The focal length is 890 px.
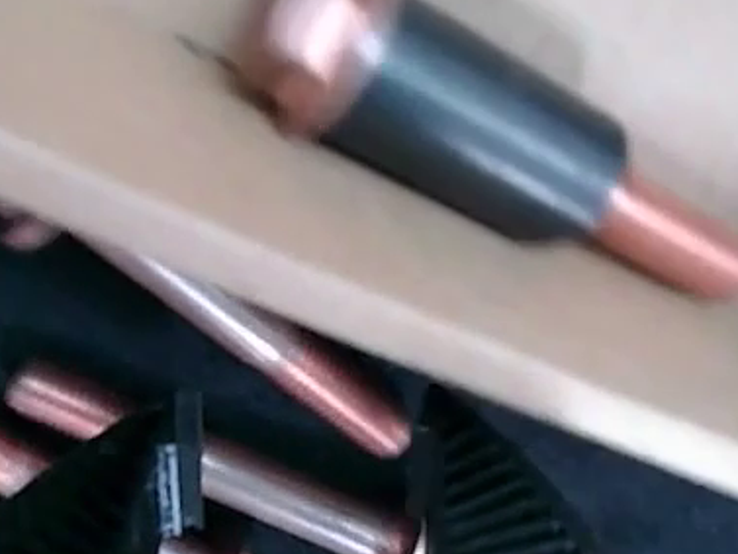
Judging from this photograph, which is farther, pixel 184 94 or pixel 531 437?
pixel 531 437

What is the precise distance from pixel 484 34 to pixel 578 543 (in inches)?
2.32

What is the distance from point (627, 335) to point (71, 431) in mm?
76

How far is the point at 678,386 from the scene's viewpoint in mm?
99

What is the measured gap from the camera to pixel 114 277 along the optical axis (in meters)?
0.117

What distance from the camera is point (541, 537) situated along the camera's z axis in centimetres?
9.8

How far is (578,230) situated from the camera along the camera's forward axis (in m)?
0.109

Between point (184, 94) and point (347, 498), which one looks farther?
point (347, 498)

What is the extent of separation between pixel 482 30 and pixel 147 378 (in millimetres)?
65

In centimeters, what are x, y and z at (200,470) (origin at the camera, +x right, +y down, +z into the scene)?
(-2.2, 2.6, 11.5)

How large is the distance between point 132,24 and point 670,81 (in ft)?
0.212

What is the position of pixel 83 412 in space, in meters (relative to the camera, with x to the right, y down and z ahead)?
(-0.040, 0.019, 0.122)

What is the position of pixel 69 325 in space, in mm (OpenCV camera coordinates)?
(-42, 7, 120)

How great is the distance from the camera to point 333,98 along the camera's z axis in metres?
0.097

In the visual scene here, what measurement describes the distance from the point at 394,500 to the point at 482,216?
0.173 feet

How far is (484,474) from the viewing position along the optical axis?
108 mm

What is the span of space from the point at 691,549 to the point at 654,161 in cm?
6.4

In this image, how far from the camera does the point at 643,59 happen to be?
0.111 metres

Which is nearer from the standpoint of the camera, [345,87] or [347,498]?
[345,87]

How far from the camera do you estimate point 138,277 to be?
112 mm

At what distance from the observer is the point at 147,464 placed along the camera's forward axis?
0.110 m
